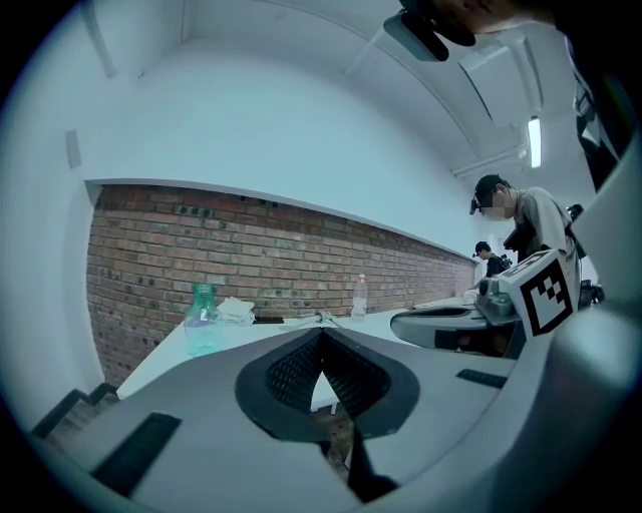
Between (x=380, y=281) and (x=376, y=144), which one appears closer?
(x=376, y=144)

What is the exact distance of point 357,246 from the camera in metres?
0.640

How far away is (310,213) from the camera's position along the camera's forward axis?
0.572 metres

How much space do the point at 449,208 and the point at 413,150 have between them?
46.5cm

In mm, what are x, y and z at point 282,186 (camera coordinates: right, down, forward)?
(-143, -252, 514)

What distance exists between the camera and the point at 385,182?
619mm

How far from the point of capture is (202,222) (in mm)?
456

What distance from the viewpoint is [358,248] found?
643 mm

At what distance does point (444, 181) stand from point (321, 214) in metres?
0.638

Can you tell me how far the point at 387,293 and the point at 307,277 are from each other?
41.6cm

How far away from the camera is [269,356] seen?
0.215 ft

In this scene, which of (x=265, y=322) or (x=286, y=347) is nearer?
(x=286, y=347)

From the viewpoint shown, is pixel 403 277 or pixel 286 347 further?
pixel 403 277

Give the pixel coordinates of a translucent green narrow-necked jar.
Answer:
[201, 319]

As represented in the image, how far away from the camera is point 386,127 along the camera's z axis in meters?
0.464

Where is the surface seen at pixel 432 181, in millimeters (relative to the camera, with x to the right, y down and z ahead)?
(501, -336, 554)

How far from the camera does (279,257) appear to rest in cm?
54.4

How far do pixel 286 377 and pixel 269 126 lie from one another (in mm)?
610
